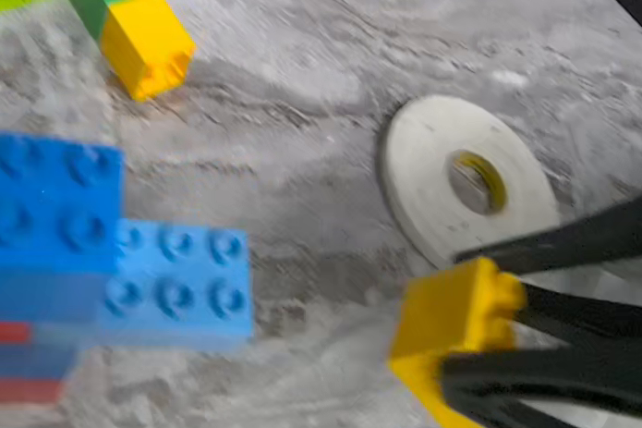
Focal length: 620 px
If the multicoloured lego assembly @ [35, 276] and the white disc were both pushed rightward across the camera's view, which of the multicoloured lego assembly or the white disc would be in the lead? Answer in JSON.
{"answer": "the white disc"}

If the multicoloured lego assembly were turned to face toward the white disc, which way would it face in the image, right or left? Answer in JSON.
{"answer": "right"}

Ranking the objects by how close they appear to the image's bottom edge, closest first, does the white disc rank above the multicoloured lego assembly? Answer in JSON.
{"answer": "no"}

